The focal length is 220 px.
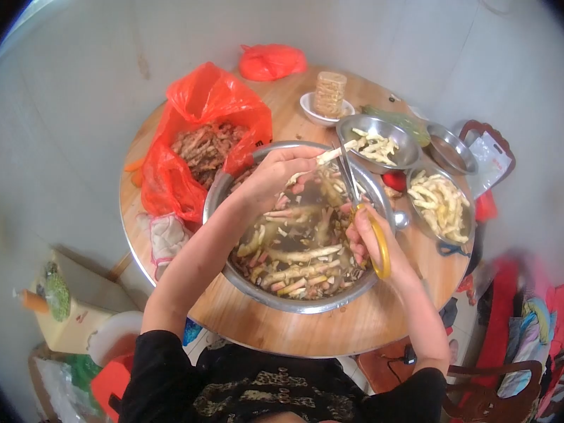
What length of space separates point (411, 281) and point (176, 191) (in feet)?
1.604

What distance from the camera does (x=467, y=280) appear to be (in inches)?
42.70

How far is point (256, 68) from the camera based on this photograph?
81.9 centimetres

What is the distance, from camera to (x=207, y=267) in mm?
304

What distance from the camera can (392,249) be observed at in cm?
27.4

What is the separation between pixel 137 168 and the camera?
50.8cm

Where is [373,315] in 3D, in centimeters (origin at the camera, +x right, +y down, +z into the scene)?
(20.0, 22.7, 40.5)

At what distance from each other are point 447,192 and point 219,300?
0.600m

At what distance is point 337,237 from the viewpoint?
15.89 inches

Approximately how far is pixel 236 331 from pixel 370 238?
0.302 meters

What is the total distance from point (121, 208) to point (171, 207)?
220 mm

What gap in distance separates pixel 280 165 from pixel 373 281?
0.801 ft

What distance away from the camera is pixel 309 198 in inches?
17.54

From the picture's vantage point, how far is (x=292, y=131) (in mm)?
675

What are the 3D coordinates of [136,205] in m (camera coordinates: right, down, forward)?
(-0.400, -0.017, 0.502)

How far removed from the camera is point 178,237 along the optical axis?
42.3 centimetres

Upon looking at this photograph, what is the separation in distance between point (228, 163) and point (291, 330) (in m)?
0.363

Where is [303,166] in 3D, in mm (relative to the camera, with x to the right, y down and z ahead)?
(30, -63, 302)
